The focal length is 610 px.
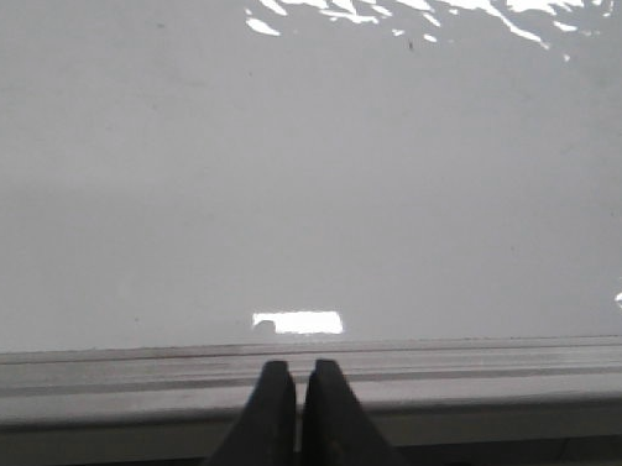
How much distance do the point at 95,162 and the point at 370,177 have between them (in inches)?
3.23

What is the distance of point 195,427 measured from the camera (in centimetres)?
16.2

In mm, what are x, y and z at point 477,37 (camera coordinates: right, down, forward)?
(55, -64, 202)

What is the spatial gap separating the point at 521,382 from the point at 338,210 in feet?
0.246

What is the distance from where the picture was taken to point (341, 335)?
0.180 metres

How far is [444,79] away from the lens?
0.198m

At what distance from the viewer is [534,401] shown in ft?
0.603

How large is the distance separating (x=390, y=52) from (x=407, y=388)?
10.5 cm

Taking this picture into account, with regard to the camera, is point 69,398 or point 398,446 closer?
point 69,398

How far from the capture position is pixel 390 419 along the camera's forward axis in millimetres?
179

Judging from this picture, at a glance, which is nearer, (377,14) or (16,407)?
(16,407)

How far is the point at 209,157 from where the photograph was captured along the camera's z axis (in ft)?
0.599

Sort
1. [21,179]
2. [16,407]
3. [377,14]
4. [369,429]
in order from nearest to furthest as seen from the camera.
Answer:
[369,429] → [16,407] → [21,179] → [377,14]

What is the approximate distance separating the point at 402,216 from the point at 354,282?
26 mm

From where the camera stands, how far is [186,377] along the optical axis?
0.162 m

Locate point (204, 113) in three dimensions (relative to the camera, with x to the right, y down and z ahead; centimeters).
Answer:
(-3.2, -3.6, 18.4)

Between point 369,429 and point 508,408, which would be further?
point 508,408

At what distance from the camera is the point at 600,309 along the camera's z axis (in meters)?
0.198

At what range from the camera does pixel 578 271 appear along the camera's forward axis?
19.8 centimetres

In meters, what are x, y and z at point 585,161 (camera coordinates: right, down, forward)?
(0.090, -0.024, 0.203)

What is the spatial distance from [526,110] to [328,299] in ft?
0.298

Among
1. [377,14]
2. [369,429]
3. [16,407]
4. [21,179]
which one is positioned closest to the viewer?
[369,429]

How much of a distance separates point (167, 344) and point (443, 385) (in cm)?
8.0
